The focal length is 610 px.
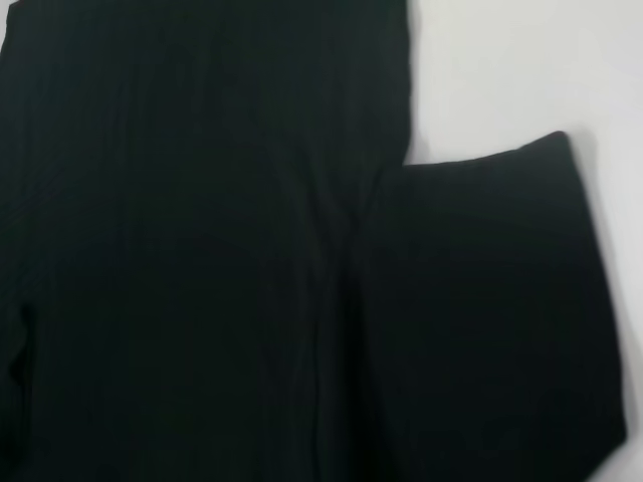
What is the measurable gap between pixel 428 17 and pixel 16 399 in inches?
14.66

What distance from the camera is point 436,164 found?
280 millimetres

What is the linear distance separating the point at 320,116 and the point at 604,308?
18.3 centimetres

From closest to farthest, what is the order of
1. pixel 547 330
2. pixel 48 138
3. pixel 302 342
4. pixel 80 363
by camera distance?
1. pixel 547 330
2. pixel 302 342
3. pixel 80 363
4. pixel 48 138

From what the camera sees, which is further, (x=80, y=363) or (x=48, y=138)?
(x=48, y=138)

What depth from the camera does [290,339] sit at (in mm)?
295

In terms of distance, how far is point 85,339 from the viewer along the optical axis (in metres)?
0.406

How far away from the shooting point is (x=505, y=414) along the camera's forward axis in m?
0.227

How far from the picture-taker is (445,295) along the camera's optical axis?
0.256 meters

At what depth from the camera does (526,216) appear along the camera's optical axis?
0.806ft

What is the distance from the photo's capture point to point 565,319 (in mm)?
224

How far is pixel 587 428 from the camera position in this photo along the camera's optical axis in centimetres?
21.0

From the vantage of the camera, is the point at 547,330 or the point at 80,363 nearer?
the point at 547,330

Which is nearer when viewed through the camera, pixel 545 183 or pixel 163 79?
pixel 545 183

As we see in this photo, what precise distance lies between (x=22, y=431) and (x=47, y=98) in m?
0.314

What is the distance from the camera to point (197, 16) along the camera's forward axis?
45.8 cm

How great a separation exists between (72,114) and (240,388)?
34.3cm

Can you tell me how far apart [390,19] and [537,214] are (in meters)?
0.148

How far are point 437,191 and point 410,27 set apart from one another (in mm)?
99

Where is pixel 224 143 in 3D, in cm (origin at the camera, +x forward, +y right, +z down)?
(38.5, -6.5, -6.3)

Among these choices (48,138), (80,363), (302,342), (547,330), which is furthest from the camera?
(48,138)

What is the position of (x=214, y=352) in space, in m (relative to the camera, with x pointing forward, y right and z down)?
(0.328, -0.061, 0.059)

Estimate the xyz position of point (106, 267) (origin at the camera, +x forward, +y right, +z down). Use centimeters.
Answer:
(41.9, -15.1, 1.7)
